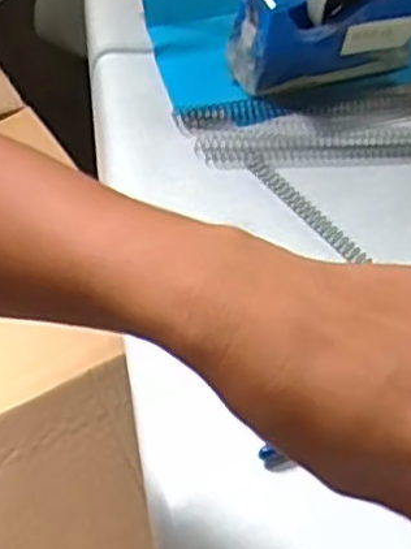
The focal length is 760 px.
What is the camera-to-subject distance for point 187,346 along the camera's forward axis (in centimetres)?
23.3

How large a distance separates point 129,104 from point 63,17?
354 millimetres

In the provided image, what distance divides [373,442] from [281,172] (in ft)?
1.296

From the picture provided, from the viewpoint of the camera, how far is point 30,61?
3.226ft

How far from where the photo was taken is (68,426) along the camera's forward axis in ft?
1.947

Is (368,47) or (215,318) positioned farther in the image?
(368,47)

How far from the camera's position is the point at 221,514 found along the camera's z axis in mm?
400

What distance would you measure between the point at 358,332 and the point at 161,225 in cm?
7.6

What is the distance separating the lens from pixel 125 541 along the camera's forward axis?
1.955ft

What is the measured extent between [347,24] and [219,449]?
380mm

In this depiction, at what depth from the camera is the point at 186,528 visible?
39.5 cm

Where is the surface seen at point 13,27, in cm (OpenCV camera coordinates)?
(-23.3, -30.1, 94.6)

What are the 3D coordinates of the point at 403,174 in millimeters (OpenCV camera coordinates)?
(156, -78, 589)

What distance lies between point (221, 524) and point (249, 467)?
1.33 inches

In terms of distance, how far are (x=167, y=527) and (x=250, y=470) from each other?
52 mm

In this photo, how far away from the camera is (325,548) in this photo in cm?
39.0

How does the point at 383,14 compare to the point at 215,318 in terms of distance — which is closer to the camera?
the point at 215,318

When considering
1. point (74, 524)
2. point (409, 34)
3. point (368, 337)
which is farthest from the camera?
point (409, 34)

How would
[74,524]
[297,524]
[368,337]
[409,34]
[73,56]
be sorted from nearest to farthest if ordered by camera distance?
1. [368,337]
2. [297,524]
3. [74,524]
4. [409,34]
5. [73,56]

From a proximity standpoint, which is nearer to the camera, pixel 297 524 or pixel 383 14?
pixel 297 524

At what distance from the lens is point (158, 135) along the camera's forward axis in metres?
0.604

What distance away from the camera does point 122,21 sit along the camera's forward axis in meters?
0.702

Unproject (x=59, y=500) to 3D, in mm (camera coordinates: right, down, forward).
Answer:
(-108, 167, 586)
